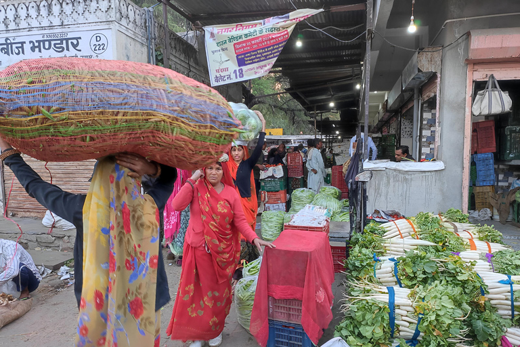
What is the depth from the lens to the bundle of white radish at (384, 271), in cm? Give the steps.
Opposite edges: (386, 256), (386, 286)
Real size parallel to the image plane ≈ 27.9 cm
Size in pixels = 286 − 256 = 30 px
Focal length ≈ 310 px
Distance = focal length × real size ÷ size in pixels = 310 × 27.9 ÷ 30 = 288.3 cm
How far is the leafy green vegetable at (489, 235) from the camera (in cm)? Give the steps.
Opposite edges: (476, 231), (502, 235)
Real size parallel to the image plane ≈ 32.3 cm
Size in pixels = √((502 − 476)² + (235 − 231)²) = 26 px
Distance = focal length × real size ÷ size in pixels = 310 × 32.3 ÷ 26 = 385.1 cm
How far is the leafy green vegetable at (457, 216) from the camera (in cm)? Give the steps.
Opposite edges: (442, 214), (469, 220)
Real size parallel to the image plane ≈ 39.7 cm
Size in pixels = √((469 − 442)² + (220 − 214)²) = 28 px
Distance = focal length × real size ÷ size in pixels = 310 × 39.7 ÷ 28 = 439.5 cm
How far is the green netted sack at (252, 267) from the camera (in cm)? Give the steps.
Opposite edges: (262, 256), (243, 277)
Real size parallel to the image plane ≈ 30.9 cm
Size in pixels = √((262 − 243)² + (277 − 256)²) = 28 px
Distance = focal length × real size ÷ size in pixels = 310 × 30.9 ÷ 28 = 342.1 cm
